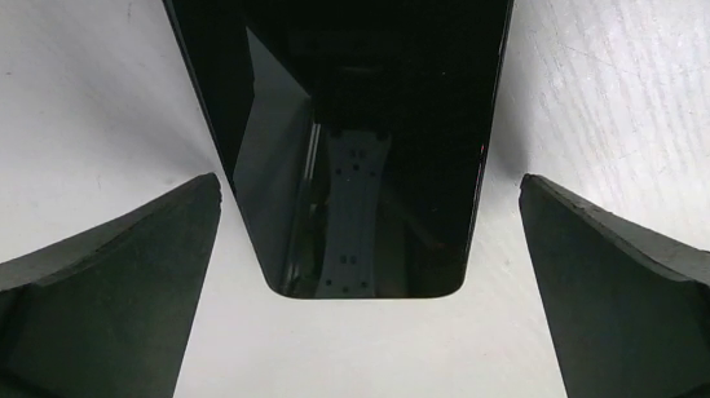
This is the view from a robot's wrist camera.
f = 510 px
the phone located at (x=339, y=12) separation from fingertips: 2 inches.
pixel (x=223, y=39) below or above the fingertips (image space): Above.
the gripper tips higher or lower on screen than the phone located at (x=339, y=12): Lower.
